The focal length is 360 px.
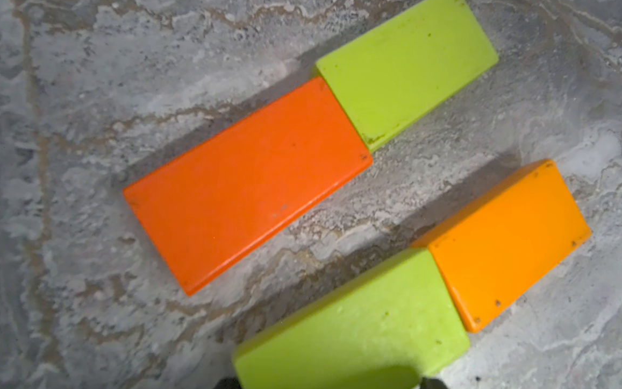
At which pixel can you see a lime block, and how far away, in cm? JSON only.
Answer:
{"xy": [349, 338], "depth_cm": 8.7}

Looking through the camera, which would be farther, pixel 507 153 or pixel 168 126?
pixel 507 153

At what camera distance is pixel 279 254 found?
0.102 m

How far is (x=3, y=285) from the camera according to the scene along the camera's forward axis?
89 mm

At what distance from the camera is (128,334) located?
9.2cm

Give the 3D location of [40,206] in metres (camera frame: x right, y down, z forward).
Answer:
(-0.066, 0.003, 0.093)

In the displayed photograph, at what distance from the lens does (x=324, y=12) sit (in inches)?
4.59

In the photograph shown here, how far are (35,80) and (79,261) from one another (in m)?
0.045

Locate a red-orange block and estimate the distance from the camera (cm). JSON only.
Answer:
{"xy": [249, 182], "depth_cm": 9.4}

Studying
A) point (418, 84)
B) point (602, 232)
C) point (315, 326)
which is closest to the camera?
point (315, 326)

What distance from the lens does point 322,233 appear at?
0.105 metres

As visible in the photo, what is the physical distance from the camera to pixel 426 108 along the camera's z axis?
107 mm

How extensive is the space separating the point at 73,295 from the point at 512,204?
12.0 centimetres

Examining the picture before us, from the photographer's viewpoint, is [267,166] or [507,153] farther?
[507,153]

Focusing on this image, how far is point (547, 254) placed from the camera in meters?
0.104

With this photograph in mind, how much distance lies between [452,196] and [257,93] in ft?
0.225

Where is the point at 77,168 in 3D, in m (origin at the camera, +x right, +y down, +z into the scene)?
(-0.059, -0.006, 0.096)

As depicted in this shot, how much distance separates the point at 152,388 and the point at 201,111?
0.069m

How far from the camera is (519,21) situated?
13.3 centimetres
